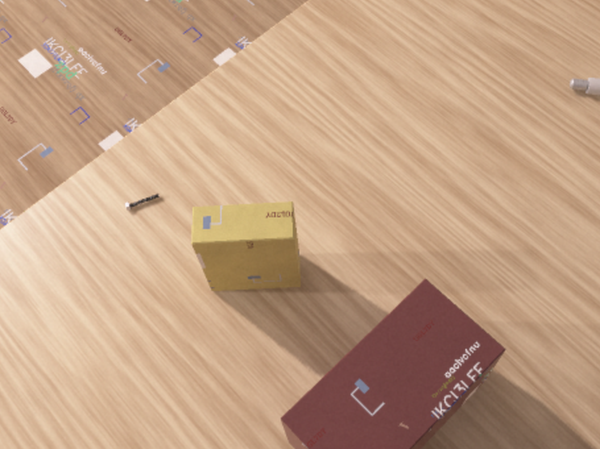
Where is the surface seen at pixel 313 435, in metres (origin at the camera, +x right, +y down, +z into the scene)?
(0.008, 0.121, 0.427)

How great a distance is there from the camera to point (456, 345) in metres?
0.445

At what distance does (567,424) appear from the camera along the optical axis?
497 millimetres

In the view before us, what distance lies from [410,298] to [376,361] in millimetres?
46

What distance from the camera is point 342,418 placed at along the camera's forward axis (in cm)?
43.0

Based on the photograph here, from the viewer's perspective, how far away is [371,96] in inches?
24.54

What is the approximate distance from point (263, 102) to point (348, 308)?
0.649ft

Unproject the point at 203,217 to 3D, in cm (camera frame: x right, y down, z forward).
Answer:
(-6.3, -0.4, 48.4)

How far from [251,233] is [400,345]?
11.7 centimetres

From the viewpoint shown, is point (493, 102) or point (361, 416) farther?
point (493, 102)

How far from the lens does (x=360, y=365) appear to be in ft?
1.454

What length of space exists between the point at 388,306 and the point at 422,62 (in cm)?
22.5

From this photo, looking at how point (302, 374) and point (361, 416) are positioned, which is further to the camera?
point (302, 374)

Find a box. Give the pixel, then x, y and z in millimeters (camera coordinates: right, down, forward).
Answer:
(390,394), at (53, 99, 435)

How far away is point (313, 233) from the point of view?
56.9 centimetres

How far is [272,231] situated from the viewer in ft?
1.566

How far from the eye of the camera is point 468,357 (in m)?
0.442
